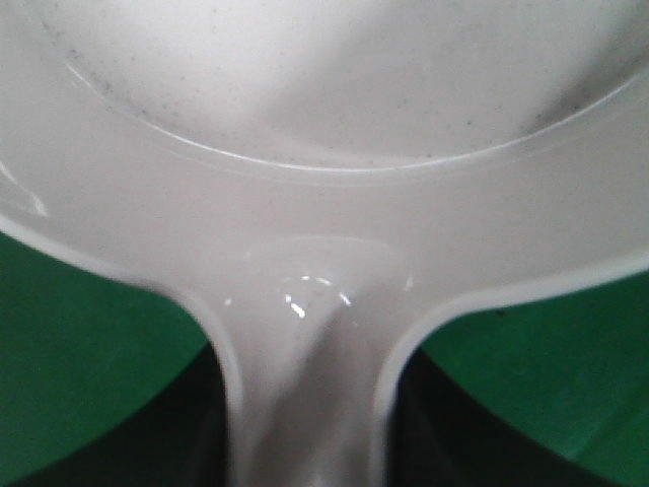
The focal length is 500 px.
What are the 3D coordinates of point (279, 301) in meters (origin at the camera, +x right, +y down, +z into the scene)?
(-0.006, 0.017, 0.104)

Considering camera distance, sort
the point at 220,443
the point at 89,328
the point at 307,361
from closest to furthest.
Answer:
1. the point at 220,443
2. the point at 307,361
3. the point at 89,328

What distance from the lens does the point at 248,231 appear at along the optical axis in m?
0.119

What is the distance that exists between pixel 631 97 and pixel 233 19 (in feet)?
0.313

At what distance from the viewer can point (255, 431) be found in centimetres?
8.8

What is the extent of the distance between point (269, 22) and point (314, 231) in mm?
53

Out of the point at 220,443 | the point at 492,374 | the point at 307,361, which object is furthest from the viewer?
the point at 492,374

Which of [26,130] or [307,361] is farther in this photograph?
[26,130]

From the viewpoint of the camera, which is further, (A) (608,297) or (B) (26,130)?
(A) (608,297)

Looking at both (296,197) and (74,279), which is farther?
(74,279)

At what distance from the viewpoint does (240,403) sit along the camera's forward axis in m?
0.086

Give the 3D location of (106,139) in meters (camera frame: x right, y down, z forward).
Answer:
(-0.051, -0.021, 0.128)

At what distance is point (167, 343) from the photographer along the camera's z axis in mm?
212

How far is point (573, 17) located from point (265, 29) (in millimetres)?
72

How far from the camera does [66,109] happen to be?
0.127 metres

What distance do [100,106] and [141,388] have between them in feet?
0.453

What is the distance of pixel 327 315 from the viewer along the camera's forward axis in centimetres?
9.9

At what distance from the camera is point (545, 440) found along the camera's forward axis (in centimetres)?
20.1

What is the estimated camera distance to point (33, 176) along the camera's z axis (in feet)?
0.357

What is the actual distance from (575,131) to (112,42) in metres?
0.116

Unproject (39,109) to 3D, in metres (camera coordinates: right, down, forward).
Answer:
(-0.064, -0.027, 0.120)

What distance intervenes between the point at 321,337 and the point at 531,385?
5.25 inches

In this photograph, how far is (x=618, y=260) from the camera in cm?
12.3
